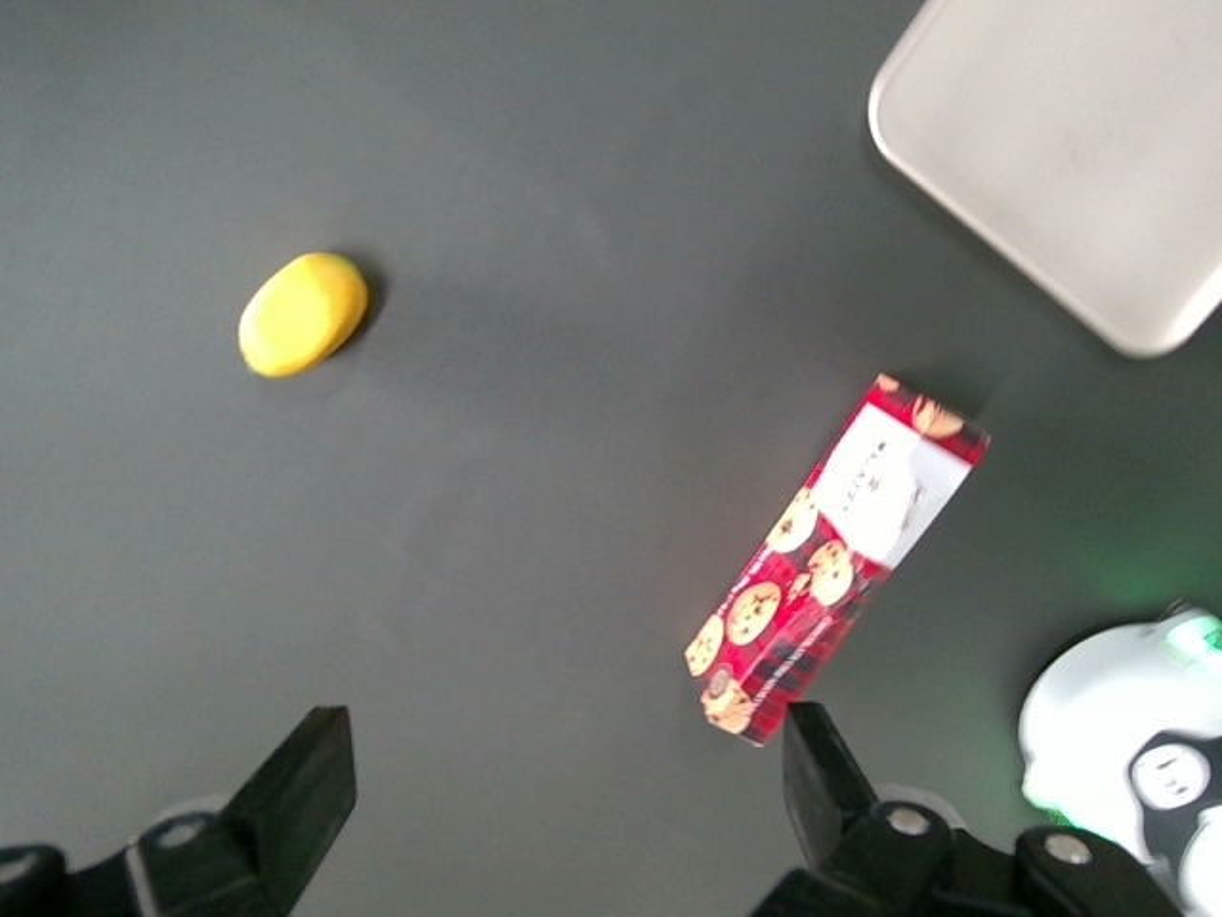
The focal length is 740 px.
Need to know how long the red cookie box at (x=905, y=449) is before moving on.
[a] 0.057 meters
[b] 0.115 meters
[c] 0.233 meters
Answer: [c] 0.233 meters
